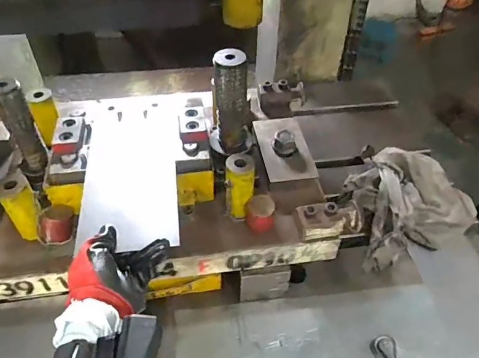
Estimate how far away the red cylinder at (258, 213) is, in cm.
59.5
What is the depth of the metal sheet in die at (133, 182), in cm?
57.4
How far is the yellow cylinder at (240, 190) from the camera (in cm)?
60.2
